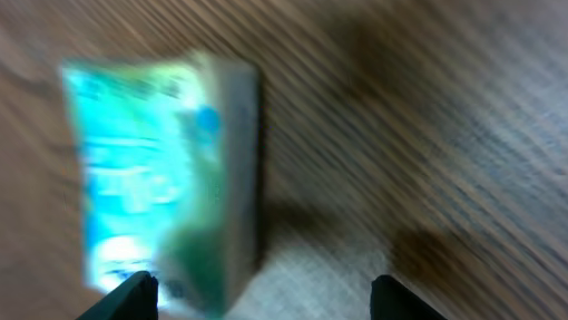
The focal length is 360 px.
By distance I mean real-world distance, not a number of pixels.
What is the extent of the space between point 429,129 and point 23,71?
0.529ft

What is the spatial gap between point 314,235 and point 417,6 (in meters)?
0.072

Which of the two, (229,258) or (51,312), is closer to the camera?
(229,258)

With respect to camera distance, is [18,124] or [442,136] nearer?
[442,136]

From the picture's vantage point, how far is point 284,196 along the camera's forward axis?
4.61 inches

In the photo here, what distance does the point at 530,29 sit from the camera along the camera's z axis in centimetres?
8.9

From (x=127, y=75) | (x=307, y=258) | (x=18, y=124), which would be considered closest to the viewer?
(x=127, y=75)

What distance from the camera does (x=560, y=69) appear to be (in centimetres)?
8.9

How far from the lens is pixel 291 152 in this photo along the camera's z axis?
0.114 metres

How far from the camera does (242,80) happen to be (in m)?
0.104

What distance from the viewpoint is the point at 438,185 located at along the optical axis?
0.101 metres

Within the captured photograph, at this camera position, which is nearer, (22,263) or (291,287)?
(291,287)

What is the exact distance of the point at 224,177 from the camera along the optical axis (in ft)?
0.312

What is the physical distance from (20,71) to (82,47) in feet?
0.125

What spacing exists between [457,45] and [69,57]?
0.452 feet

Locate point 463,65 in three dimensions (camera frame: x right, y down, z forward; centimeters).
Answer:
(4.7, -2.5, 9.5)

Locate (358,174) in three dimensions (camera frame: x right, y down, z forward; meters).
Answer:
(0.022, 0.004, 0.108)

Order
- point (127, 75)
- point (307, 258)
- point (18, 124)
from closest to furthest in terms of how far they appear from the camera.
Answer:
1. point (127, 75)
2. point (307, 258)
3. point (18, 124)

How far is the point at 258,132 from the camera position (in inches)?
4.60

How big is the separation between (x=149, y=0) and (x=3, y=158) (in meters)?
0.106

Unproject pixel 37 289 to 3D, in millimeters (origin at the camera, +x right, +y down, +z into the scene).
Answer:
(-117, 61, 166)

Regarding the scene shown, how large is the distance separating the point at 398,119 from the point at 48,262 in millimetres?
162

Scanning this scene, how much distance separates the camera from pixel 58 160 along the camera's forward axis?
149 mm
